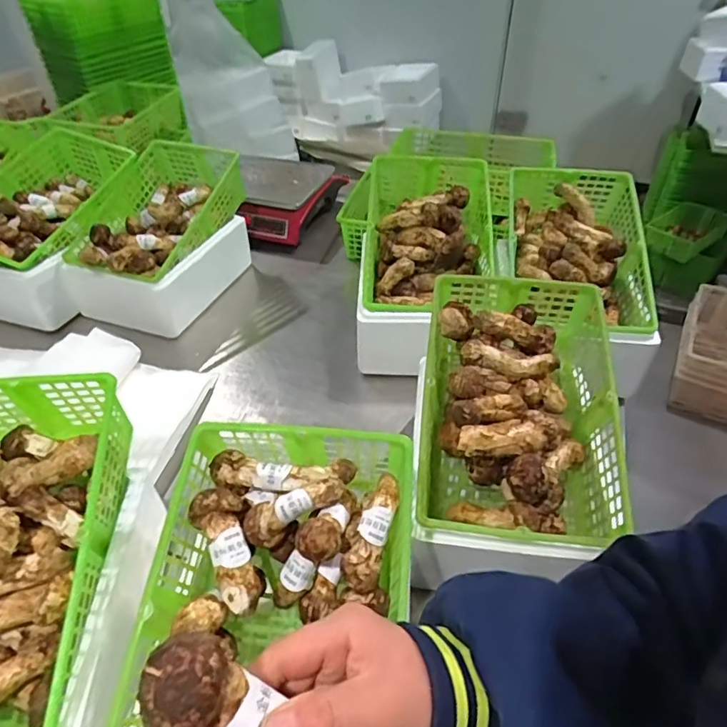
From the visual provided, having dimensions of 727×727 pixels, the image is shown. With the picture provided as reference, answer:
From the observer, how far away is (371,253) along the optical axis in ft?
3.025

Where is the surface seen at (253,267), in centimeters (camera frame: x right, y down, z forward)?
(-23.7, -20.6, 113.8)

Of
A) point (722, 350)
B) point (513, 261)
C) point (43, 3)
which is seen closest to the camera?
point (513, 261)

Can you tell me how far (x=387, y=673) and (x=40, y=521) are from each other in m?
0.448

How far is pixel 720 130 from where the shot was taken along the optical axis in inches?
56.20

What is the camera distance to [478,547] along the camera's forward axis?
54.7cm

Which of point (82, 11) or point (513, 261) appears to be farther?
point (82, 11)

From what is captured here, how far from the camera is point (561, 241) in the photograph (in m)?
0.872

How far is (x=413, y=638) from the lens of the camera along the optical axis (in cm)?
28.7

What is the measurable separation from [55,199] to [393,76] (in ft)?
5.371

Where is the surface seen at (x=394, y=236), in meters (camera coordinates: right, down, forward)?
(0.054, -0.220, 0.919)

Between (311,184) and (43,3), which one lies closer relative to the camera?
(311,184)

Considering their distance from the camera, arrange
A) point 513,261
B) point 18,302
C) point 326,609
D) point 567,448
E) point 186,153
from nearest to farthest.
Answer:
1. point 326,609
2. point 567,448
3. point 513,261
4. point 18,302
5. point 186,153

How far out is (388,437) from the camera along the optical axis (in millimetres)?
504

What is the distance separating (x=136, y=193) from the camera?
1050mm

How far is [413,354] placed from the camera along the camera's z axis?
916 millimetres

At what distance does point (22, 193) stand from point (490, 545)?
106.1 centimetres

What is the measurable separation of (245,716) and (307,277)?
934mm

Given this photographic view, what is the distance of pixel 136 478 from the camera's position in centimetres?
61.6

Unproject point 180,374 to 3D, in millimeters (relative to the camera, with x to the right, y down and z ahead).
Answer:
(-312, 19, 903)

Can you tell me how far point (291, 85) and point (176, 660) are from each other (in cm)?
263.8

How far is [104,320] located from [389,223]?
0.569 m

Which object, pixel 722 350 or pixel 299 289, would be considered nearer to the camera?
pixel 299 289
